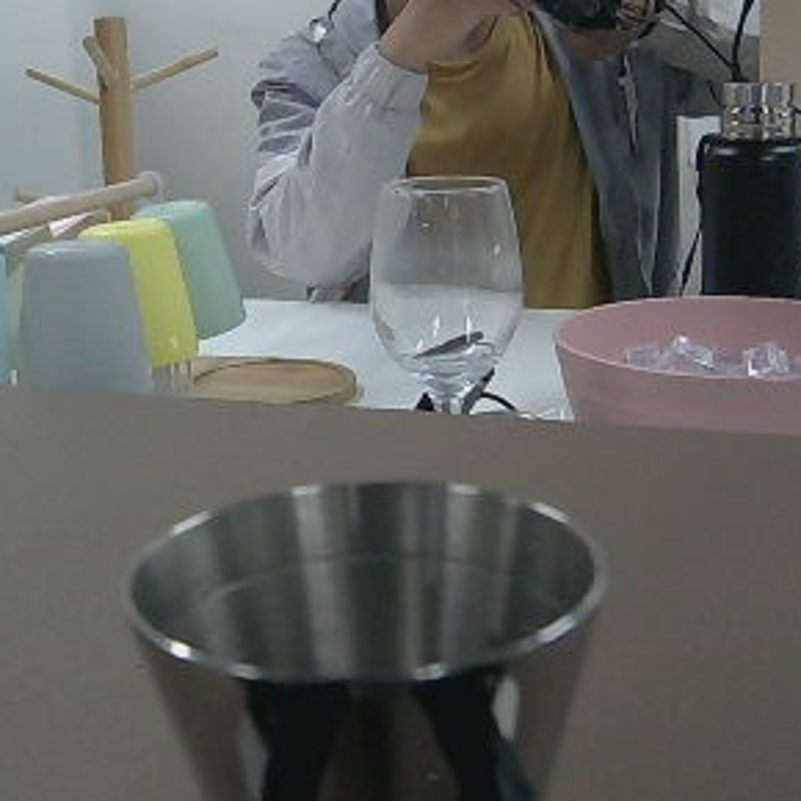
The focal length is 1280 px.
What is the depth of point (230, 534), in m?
0.143
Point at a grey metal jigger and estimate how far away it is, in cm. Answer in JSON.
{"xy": [363, 647], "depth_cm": 14.7}
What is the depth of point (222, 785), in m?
0.118
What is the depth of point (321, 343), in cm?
114.0
